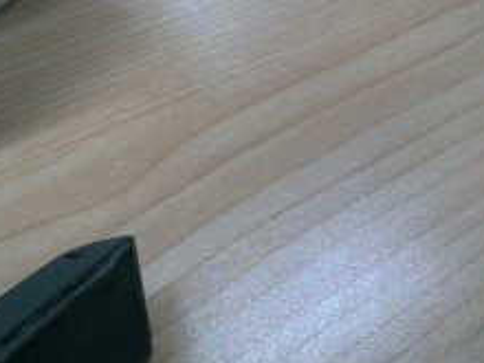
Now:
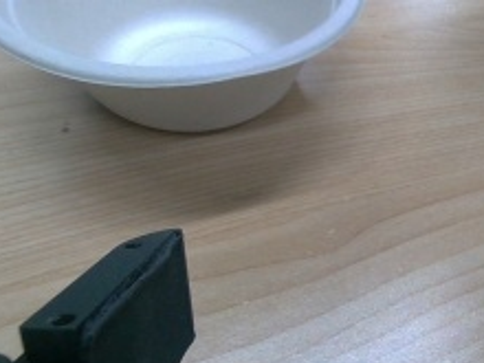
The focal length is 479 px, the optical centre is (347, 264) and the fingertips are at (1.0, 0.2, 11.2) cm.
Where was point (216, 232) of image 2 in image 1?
out of view
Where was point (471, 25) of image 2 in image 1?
out of view
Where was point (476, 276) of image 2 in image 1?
[336, 193]
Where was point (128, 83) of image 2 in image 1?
out of view
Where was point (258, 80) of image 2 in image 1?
out of view
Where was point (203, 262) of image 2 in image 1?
out of view
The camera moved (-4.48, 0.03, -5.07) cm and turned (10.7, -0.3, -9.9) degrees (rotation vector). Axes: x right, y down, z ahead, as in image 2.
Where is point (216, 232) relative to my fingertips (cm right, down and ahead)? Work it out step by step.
Match in image 1: out of view, so can't triangulate
Depth ≈ 16.2 cm
Right of the camera = (x - centre x) · depth / focal length = (216 - 347) · 16.2 / 479 = -4.4 cm
Down from the camera = (y - centre y) · depth / focal length = (232 - 264) · 16.2 / 479 = -1.1 cm
From the fingertips = (right, down, depth) - fingertips = (-4.4, -1.1, 16.2) - (1.0, 0.2, 11.2) = (-5.4, -1.3, 5.0) cm
Between the fingers? no
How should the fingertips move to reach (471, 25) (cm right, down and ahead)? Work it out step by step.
Match in image 1: out of view, so can't triangulate
Depth ≈ 25.0 cm
Right of the camera = (x - centre x) · depth / focal length = (471 - 347) · 25.0 / 479 = 6.5 cm
Down from the camera = (y - centre y) · depth / focal length = (25 - 264) · 25.0 / 479 = -12.5 cm
From the fingertips = (right, down, depth) - fingertips = (6.5, -12.5, 25.0) - (1.0, 0.2, 11.2) = (5.5, -12.7, 13.8) cm
Between the fingers? no
